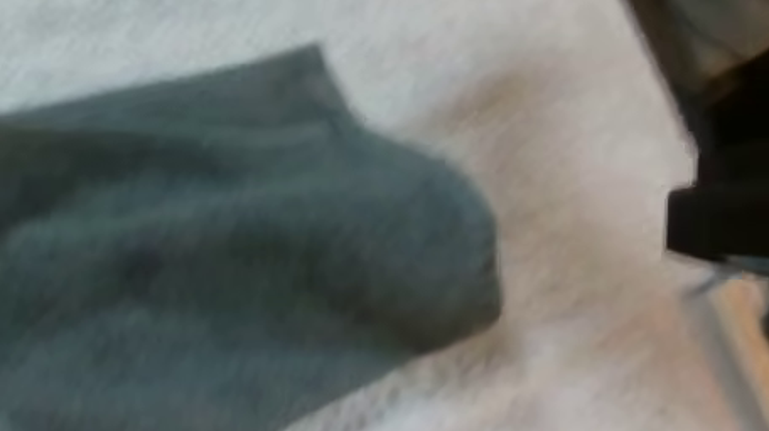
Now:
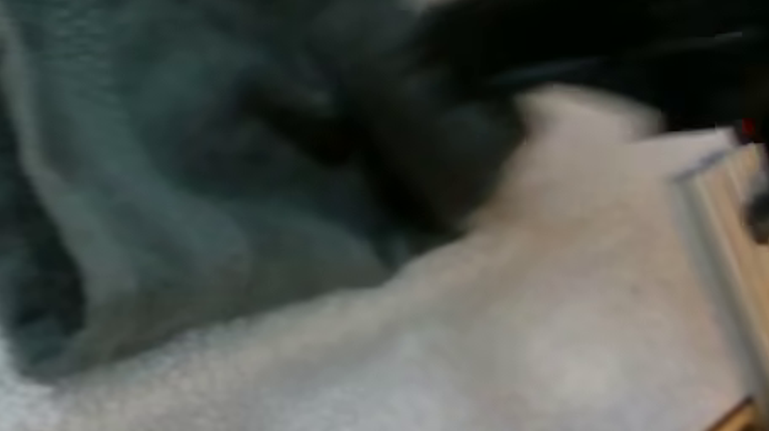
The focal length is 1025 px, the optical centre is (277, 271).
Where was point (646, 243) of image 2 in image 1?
[669, 361]
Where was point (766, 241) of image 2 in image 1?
out of view
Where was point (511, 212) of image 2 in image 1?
[536, 343]
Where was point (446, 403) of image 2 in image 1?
out of view
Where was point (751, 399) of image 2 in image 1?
out of view
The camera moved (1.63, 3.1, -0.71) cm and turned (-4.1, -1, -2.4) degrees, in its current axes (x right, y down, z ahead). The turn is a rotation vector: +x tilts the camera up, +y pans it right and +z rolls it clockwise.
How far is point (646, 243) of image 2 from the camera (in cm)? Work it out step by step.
Match in image 1: (669, 361)
Lens distortion: small
With the camera's turn undone = (669, 361) rotated by (4.1, 1, 2.4) degrees = (685, 305)
Disparity in y = 305 − 243 = 62 px
Pixels from centre = 305 − 271 = 34 px
Depth = (focal length × move down − pixels from centre × move ahead) ÷ disparity = (1025 × 3.1 − 34 × (-0.71)) ÷ 62 = (3177.5 − (-24.14)) ÷ 62 = 3201.64 ÷ 62 = 51.6 cm
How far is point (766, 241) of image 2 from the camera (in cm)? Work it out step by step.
Match in image 1: out of view, so can't triangulate
Depth by eye ≈ 53.8 cm
